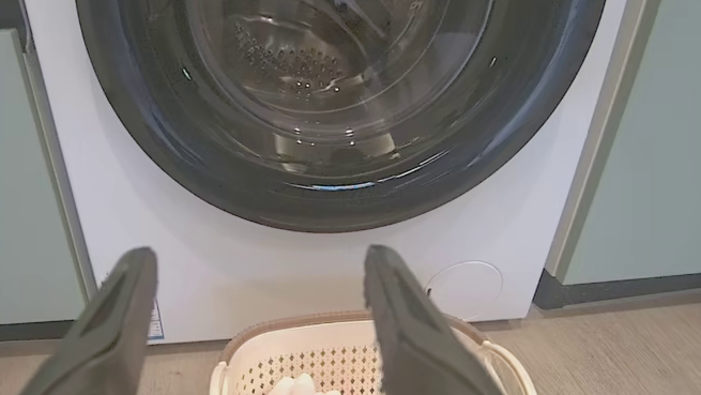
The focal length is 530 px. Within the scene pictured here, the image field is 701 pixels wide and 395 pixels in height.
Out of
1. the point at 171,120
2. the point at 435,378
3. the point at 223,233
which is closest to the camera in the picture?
the point at 435,378

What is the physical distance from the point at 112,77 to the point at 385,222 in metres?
0.330

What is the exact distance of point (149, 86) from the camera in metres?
0.500

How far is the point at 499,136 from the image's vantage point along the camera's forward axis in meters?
0.586

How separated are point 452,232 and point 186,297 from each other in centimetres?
35.6

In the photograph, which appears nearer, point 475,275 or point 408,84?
point 408,84

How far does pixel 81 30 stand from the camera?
0.455m

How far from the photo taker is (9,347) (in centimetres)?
73.1

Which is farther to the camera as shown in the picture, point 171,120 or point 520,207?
point 520,207

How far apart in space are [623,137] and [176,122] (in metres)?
0.523

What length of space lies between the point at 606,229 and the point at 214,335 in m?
0.552

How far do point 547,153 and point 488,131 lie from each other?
0.115m

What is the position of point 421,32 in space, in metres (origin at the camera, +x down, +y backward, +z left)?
(-0.170, -0.559, -0.071)

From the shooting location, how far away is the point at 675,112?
0.672 m

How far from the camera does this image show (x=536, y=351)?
79.9cm

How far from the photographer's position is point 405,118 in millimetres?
590

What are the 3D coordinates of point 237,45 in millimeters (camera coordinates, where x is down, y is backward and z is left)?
(-157, -534, 117)

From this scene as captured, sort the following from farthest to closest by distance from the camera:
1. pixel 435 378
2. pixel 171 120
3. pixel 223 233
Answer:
pixel 223 233, pixel 171 120, pixel 435 378

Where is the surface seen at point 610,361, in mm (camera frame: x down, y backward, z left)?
(233, -797, -366)

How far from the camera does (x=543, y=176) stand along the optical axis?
676mm

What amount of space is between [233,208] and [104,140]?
0.518 ft

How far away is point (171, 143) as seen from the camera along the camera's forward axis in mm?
529
